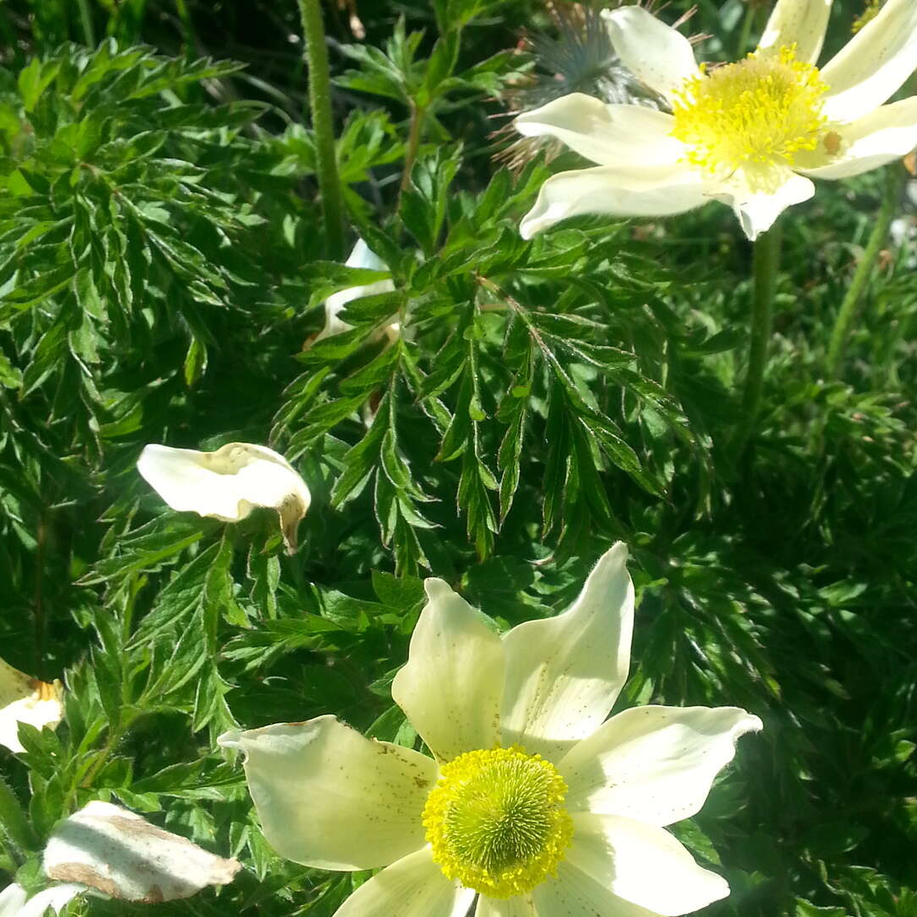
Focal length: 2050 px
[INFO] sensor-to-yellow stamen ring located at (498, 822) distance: 21.8 cm
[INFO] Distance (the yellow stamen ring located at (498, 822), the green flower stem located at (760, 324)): 7.8 cm
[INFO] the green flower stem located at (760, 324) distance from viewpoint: 26.2 cm
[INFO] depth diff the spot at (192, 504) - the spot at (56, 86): -3.6 cm
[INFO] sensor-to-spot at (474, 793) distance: 22.0 cm
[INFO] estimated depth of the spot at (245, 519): 24.2 cm
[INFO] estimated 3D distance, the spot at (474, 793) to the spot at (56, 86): 11.8 cm
